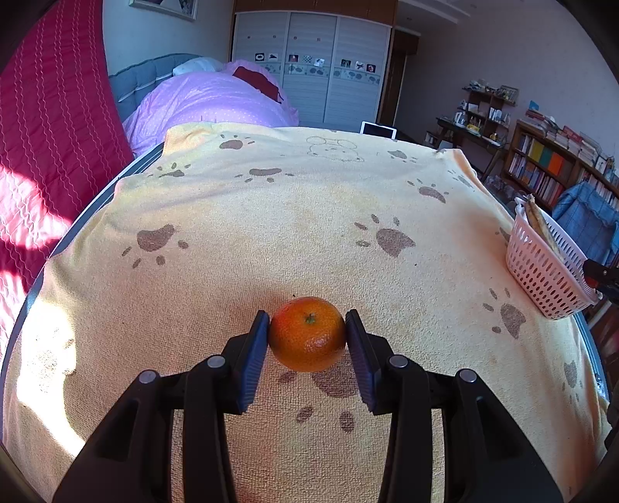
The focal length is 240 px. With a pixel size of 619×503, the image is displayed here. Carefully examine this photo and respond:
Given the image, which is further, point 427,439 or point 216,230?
point 216,230

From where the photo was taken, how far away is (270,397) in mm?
118

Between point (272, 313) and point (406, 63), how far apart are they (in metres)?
6.08

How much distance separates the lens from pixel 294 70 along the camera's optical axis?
276.4cm

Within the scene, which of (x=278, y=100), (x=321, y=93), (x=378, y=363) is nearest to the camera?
(x=378, y=363)

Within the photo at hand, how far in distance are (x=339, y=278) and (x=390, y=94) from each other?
5828 mm

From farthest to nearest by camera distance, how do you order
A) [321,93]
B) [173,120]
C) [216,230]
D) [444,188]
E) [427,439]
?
1. [321,93]
2. [173,120]
3. [444,188]
4. [216,230]
5. [427,439]

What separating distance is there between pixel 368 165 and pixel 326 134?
5.63 inches

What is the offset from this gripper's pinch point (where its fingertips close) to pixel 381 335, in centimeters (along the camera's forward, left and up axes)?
(2.4, -5.2, -2.1)

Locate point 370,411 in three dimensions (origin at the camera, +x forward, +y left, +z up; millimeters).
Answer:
(68, -22, -54)

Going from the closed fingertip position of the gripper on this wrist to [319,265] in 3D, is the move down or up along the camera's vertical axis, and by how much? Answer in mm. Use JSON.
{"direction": "up", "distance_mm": 26}

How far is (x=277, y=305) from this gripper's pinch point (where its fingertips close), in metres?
0.04

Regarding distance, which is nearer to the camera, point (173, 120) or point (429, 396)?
point (429, 396)

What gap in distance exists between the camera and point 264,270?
0.611ft

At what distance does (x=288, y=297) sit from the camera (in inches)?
6.72

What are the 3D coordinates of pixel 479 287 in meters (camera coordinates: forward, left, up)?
(0.197, -0.178, -0.033)

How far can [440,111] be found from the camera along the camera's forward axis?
2849mm

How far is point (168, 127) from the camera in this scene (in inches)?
33.22

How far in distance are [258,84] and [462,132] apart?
2.20 meters

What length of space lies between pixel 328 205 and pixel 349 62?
12.321ft

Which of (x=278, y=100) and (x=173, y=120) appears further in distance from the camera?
(x=278, y=100)

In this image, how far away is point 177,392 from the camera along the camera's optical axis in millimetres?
64

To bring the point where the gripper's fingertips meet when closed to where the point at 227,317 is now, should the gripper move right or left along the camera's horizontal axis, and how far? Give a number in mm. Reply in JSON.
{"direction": "left", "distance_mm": 54}

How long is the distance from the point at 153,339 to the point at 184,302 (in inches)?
1.46

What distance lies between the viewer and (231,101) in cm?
85.3

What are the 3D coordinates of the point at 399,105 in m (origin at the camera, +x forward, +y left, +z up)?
(4.321, -2.082, 3.399)

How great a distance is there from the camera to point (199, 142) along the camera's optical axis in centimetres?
36.9
